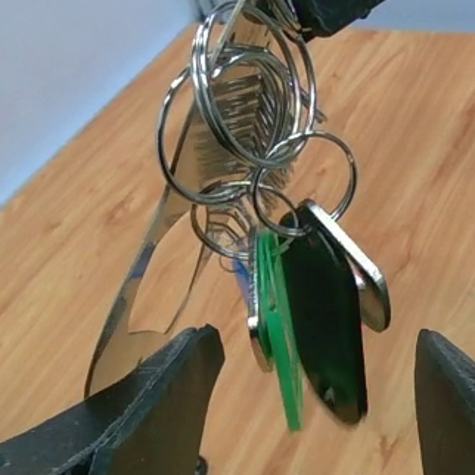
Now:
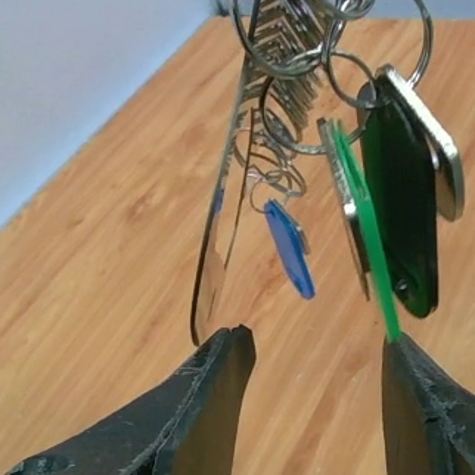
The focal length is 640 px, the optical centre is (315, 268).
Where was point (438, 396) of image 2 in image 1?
on the gripper
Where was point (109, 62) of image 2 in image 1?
[89, 66]
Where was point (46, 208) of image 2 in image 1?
[23, 211]
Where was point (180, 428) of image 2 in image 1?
on the gripper
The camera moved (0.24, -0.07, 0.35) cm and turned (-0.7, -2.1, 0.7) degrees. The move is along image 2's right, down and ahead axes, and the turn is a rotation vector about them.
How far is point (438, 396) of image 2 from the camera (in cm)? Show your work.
Match in image 1: it moves with the camera, so can't triangulate
Depth by eye ≈ 10.2 cm
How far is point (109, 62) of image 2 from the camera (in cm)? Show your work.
Match in image 1: (89, 66)
Lens distortion: small
Corrected for the turn = (89, 66) rotated by (0.7, 2.1, -0.7) degrees = (112, 63)
Shift in x = 112 - 109 = 3 px, too small to triangulate
Depth by eye ≈ 79.3 cm
